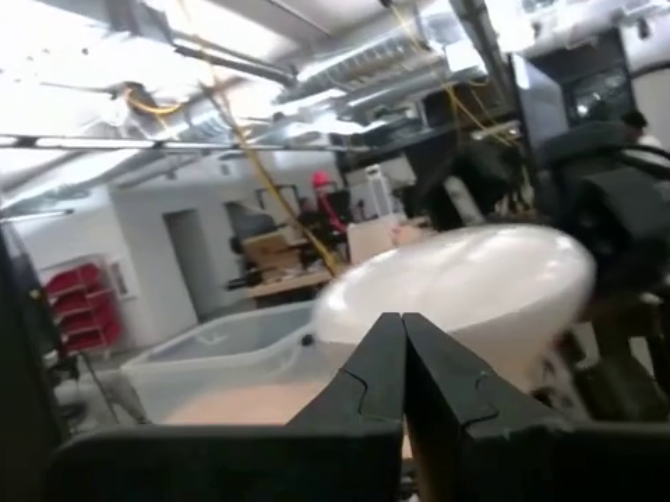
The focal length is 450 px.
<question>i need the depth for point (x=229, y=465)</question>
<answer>The camera is 36 mm from point (x=229, y=465).</answer>
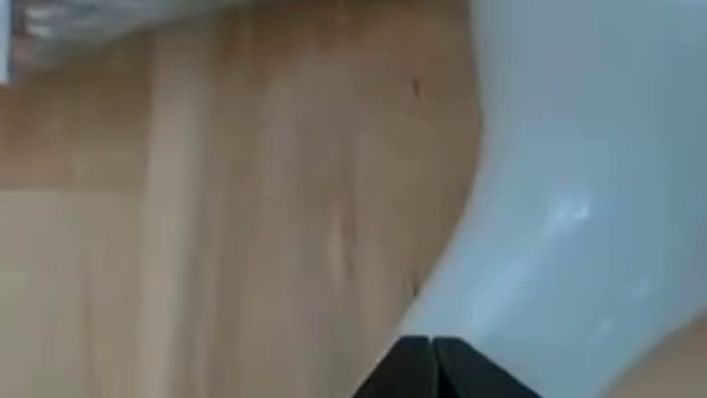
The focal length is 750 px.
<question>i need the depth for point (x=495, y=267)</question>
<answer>The camera is 114 mm from point (x=495, y=267).</answer>
